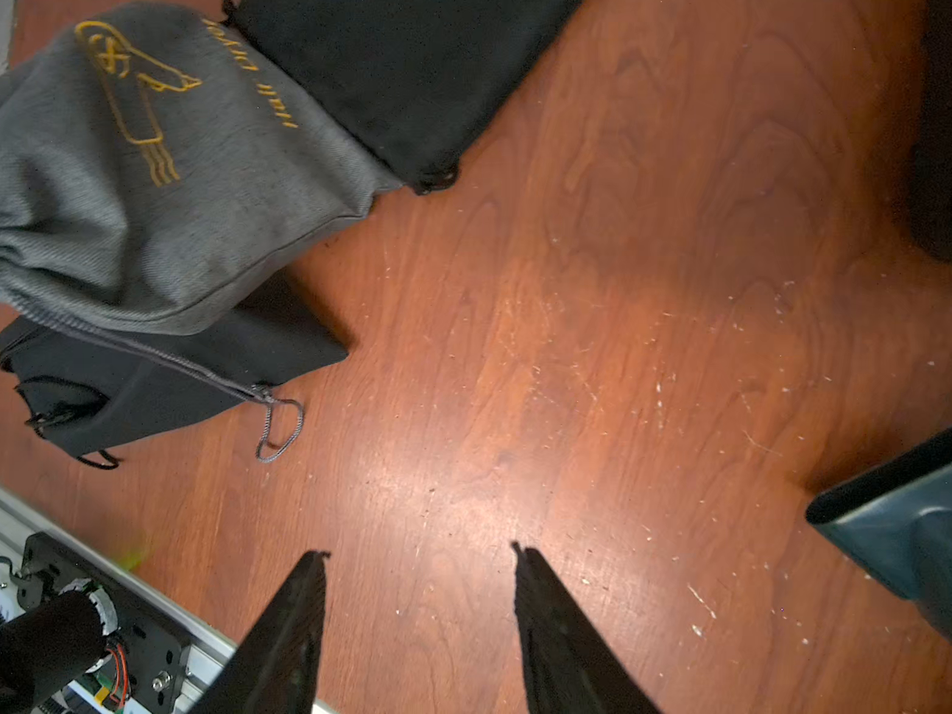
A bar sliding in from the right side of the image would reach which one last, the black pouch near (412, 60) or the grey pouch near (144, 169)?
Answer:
the grey pouch
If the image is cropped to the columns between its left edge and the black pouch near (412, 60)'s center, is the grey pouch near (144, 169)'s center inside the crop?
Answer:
yes
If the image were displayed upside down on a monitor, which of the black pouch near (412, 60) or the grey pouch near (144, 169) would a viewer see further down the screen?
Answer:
the black pouch
